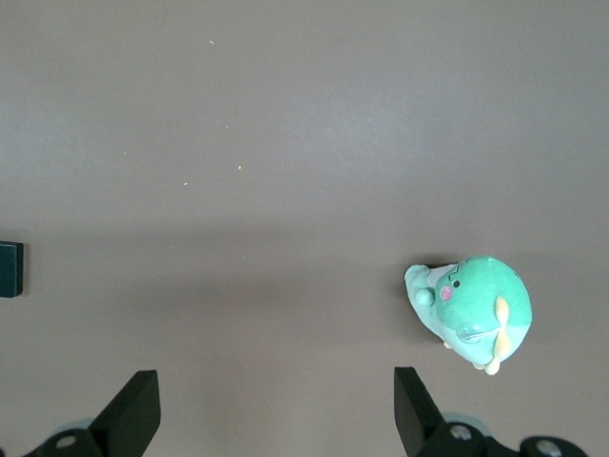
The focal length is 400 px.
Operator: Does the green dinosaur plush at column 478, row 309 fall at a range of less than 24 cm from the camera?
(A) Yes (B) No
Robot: B
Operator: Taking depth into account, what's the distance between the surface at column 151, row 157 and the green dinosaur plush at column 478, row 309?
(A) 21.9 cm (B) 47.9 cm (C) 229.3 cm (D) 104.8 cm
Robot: B
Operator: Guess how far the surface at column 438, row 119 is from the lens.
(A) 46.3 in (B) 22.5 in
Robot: B
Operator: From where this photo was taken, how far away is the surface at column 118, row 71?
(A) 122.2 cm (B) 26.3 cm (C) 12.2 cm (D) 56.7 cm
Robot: D
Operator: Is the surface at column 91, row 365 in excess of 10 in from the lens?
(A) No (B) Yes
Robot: B
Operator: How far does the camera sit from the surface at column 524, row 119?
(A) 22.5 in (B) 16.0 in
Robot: A
